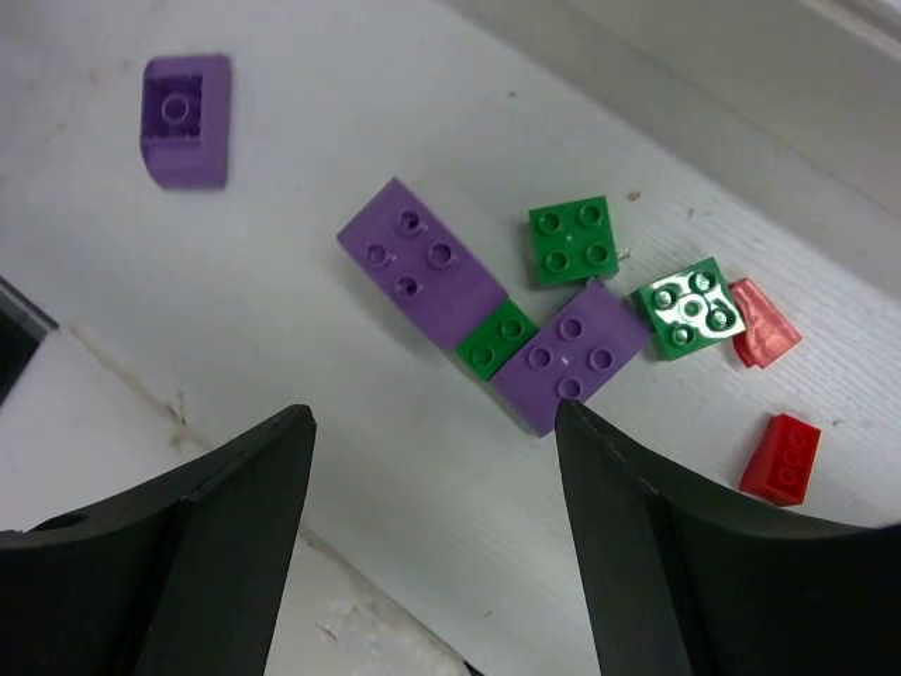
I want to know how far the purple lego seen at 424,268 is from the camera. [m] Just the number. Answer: 0.195
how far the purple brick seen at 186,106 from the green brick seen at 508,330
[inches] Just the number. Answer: 6.9
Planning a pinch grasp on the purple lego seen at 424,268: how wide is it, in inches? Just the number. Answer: 1.2
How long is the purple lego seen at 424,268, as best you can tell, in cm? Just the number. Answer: 6.0
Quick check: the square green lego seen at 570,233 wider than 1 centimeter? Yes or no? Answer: Yes
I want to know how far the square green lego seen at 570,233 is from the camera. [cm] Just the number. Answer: 22.4
